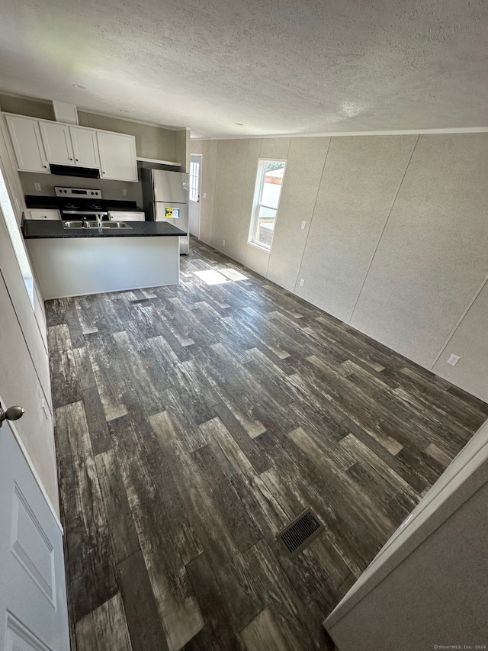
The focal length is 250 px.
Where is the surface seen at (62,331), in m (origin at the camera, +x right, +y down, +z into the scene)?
(-2.06, 0.07, 2.88)

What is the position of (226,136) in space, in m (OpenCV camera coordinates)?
(-0.35, -3.89, 5.22)

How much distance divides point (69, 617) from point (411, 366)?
11.7 feet

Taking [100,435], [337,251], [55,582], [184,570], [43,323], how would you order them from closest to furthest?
[55,582], [184,570], [100,435], [43,323], [337,251]

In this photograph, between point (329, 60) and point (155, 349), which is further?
point (155, 349)

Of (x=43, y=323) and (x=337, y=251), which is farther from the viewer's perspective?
(x=337, y=251)

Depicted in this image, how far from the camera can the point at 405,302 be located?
317 centimetres

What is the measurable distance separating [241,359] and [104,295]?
2.37 metres

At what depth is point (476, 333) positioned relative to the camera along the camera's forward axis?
105 inches

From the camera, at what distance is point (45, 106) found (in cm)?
408

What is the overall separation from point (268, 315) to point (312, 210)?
1.84m

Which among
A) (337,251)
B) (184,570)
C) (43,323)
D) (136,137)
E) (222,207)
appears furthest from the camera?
(222,207)

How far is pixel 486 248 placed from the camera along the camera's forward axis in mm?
2498

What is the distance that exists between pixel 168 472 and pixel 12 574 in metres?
1.09

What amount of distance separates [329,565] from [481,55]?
2.65 m

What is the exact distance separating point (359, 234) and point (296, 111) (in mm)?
1663

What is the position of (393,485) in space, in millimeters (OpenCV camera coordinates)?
(1062, 1135, 1800)

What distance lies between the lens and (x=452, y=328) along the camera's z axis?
111 inches

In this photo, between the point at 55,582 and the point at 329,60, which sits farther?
the point at 329,60

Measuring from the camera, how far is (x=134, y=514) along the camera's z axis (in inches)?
57.8

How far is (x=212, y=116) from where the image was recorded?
348 cm

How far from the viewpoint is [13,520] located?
75 cm

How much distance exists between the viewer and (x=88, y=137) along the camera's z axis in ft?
14.1
